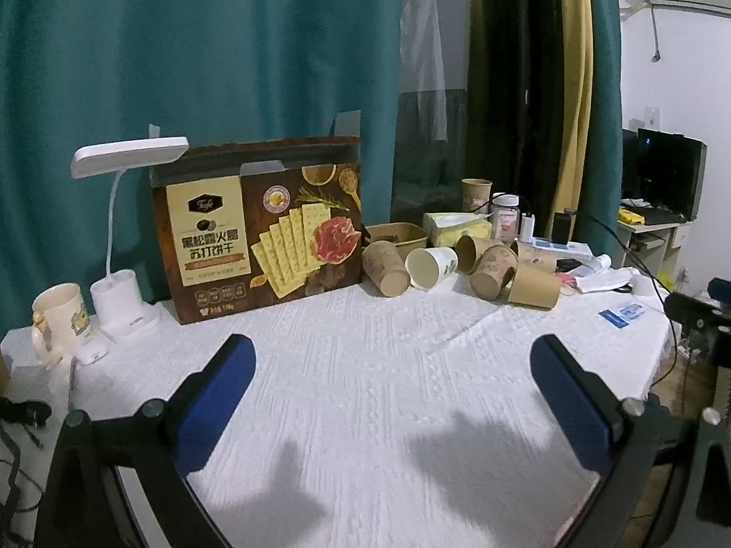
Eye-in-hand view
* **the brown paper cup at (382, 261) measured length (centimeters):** 10.6
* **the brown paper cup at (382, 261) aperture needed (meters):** 0.065
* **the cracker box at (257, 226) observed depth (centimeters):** 46.8
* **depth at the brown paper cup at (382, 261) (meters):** 0.567
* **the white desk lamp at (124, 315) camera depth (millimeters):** 389
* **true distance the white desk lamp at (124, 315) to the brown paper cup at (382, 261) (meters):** 0.461
